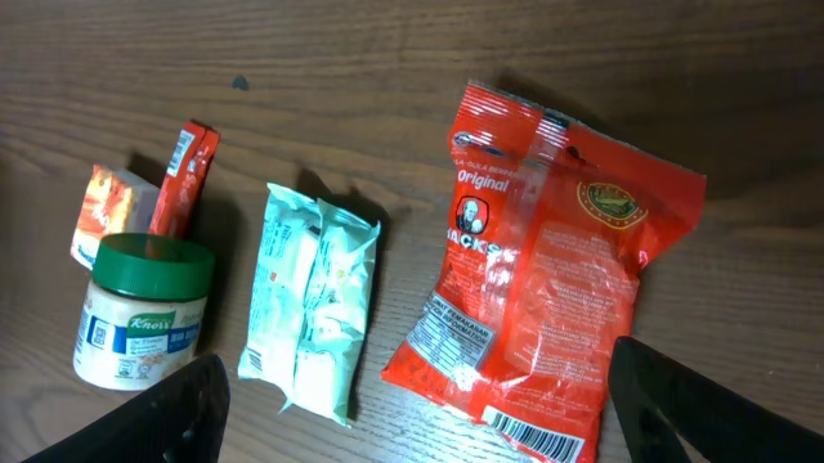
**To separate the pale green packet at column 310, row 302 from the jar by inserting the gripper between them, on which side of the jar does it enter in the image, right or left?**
right

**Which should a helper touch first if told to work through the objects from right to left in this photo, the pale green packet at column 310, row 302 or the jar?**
the pale green packet

